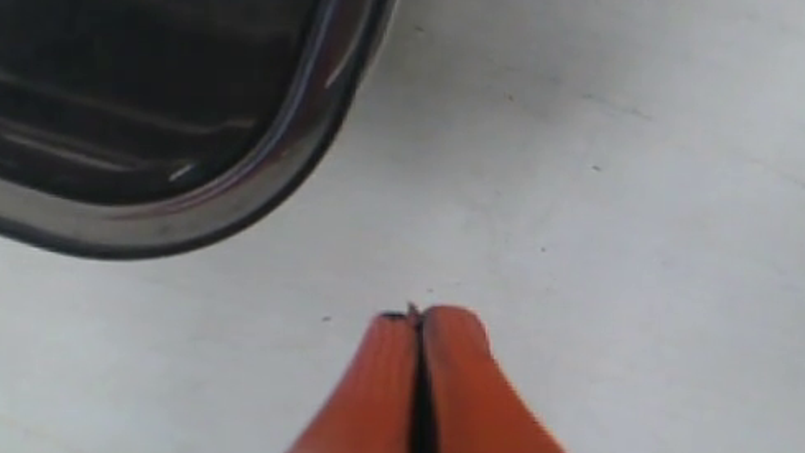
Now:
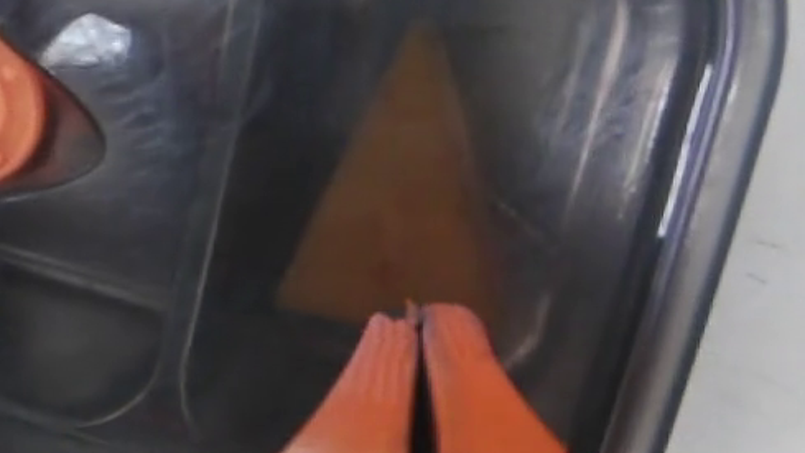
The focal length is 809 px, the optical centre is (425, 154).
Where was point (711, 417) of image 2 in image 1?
[609, 9]
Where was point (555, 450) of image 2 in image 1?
on the gripper
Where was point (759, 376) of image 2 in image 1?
out of view
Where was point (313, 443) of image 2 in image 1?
on the gripper
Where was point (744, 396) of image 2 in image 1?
out of view
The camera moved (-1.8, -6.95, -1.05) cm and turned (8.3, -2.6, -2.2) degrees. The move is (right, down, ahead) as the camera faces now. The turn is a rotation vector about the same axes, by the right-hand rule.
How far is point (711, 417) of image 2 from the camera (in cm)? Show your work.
In image 1: (609, 9)
Lens distortion: small
Corrected for the turn = (609, 9) rotated by (-8.3, 2.6, 2.2) degrees = (648, 135)
Disparity in y = 135 - 417 = -282 px
Pixels from centre = 135 - 154 = -19 px
Depth = (focal length * move down - pixels from centre * move ahead) / disparity = (809 * (-6.95) - (-19) * (-1.05)) / (-282) = (-5622.55 - 19.95) / (-282) = -5642.5 / (-282) = 20.0 cm
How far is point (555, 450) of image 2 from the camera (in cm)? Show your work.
In image 1: it moves with the camera, so can't triangulate
Depth by eye ≈ 8.0 cm
